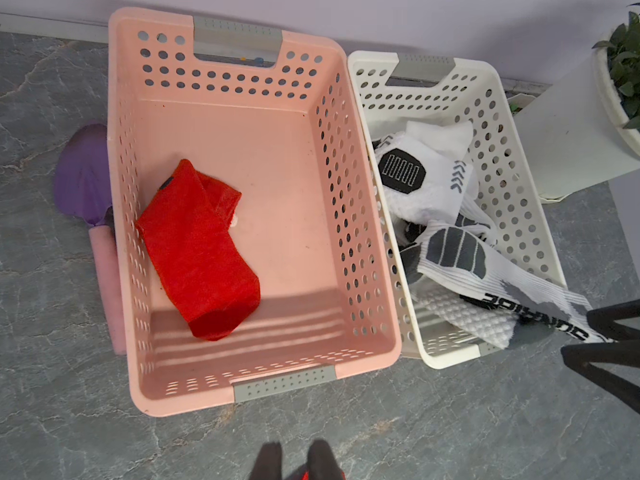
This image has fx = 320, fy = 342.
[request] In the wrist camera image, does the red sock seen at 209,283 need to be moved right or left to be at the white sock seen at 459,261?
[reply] right
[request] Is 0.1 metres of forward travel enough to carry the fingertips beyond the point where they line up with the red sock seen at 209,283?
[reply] nope
